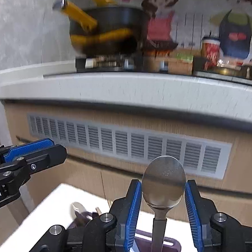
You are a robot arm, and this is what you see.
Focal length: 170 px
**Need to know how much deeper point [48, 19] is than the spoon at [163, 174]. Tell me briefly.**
Roughly 21.1 inches.

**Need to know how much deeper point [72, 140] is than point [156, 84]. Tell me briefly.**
Roughly 6.6 inches.

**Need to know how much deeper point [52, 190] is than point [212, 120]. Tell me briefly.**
Roughly 12.8 inches.

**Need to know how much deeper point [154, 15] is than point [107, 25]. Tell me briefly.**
Roughly 10.8 inches.

